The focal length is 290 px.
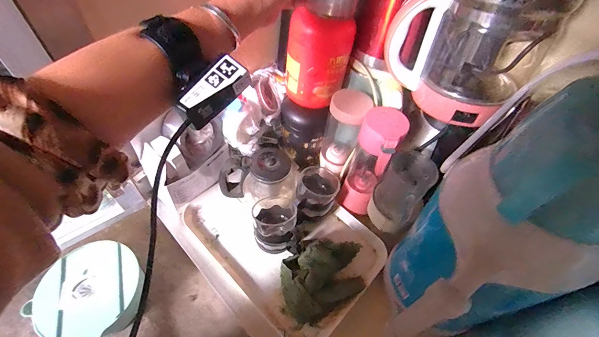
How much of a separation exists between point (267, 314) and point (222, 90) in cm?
38.6

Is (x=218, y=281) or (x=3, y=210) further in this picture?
(x=218, y=281)

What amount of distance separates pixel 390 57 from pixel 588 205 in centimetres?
31.7

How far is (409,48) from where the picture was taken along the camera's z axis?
469 mm

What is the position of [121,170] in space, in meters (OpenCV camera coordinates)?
(-0.137, 0.001, 0.224)

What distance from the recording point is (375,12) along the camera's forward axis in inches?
18.44

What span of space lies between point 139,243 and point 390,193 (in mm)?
557

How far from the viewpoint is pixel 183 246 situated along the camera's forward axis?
0.595 m

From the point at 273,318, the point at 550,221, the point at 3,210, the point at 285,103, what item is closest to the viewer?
the point at 3,210

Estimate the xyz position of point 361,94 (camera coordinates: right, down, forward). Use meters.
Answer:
(0.107, -0.127, 0.497)

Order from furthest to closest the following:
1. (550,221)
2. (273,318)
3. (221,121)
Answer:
(221,121) → (273,318) → (550,221)

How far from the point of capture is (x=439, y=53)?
422mm

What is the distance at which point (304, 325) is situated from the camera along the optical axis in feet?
1.583

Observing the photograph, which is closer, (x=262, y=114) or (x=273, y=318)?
(x=273, y=318)

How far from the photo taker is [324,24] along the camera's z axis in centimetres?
45.3

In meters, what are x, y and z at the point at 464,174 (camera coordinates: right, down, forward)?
(0.174, 0.007, 0.307)

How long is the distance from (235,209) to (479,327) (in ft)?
1.463

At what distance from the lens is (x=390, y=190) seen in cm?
50.9

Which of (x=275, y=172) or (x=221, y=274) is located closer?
(x=275, y=172)

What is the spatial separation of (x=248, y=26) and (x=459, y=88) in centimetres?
32.7

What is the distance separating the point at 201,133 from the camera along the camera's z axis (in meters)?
0.502

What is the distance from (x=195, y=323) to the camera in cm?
57.7

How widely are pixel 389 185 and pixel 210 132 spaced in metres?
0.330
